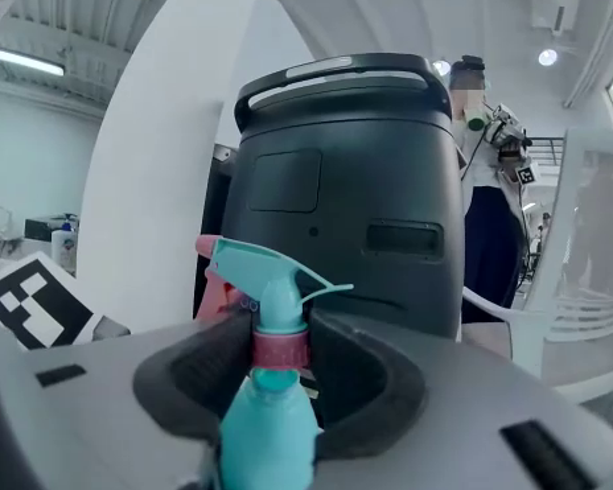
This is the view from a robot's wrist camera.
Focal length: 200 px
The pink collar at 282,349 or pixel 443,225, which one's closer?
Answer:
Pretty sure it's the pink collar at 282,349.
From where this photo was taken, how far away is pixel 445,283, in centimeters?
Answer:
Roughly 30.0 centimeters from the viewpoint.
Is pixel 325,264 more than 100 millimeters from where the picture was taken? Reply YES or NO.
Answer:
YES
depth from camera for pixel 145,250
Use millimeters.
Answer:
310 millimeters or so.
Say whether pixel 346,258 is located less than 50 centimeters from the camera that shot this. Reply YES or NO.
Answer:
YES
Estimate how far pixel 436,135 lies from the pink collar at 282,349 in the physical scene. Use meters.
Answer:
Approximately 0.404 meters.
